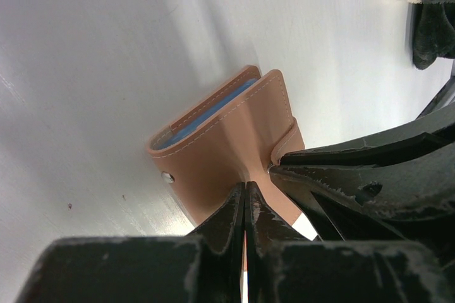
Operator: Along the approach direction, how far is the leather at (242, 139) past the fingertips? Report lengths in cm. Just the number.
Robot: 1.2
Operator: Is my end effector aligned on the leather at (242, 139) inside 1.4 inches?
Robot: yes
